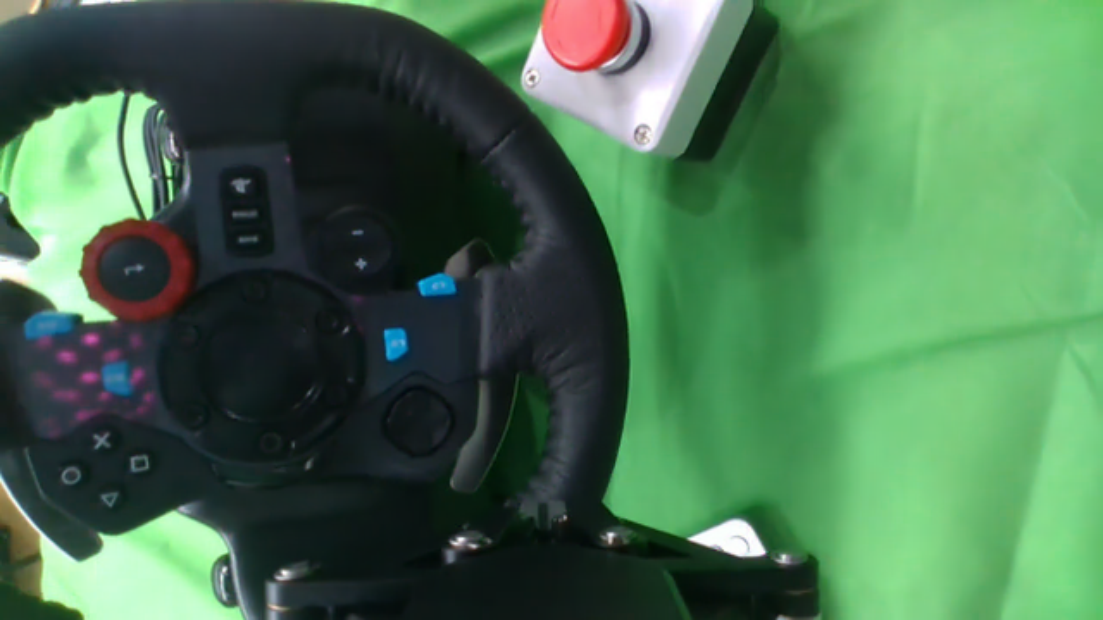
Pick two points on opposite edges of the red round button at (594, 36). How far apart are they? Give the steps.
True span ≈ 3.2 cm
Edges: (543, 36), (629, 36)
Apparent span = 629 − 543 = 86 px
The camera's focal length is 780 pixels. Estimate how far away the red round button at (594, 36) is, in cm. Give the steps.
Depth = focal length × true span / apparent span = 780 × 3.2 / 86 = 29.0 cm
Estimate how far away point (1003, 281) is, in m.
0.298
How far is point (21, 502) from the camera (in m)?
0.265
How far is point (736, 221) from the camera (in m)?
0.350
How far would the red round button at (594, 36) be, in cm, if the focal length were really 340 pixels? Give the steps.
Depth = focal length × true span / apparent span = 340 × 3.2 / 86 = 12.7 cm
